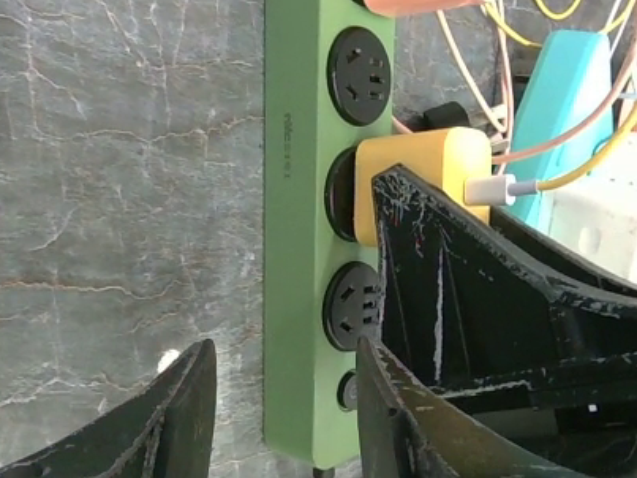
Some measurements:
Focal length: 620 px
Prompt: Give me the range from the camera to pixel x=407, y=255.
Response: 209 millimeters

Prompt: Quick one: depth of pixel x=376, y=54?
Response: 246 millimeters

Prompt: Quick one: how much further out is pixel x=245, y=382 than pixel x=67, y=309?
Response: 59 millimeters

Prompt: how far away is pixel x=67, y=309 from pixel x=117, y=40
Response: 87 millimeters

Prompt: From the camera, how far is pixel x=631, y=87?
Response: 476 millimeters

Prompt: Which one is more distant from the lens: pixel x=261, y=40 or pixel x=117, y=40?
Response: pixel x=261, y=40

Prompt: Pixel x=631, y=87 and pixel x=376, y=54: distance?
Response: 314 millimeters

